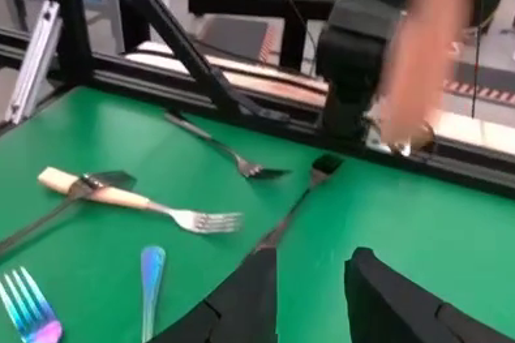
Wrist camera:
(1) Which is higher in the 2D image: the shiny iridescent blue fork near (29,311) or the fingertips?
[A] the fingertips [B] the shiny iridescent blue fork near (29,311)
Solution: A
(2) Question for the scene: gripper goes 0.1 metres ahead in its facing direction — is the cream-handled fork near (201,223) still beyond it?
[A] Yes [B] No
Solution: A
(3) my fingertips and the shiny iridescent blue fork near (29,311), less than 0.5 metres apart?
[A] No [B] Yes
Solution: B
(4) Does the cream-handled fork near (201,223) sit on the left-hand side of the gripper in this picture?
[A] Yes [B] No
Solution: A
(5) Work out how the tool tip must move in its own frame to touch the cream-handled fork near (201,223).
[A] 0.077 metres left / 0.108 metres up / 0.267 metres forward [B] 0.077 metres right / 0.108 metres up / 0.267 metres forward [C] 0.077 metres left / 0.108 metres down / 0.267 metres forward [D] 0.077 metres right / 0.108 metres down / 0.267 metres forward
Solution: C
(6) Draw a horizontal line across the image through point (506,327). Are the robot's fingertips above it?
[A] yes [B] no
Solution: A
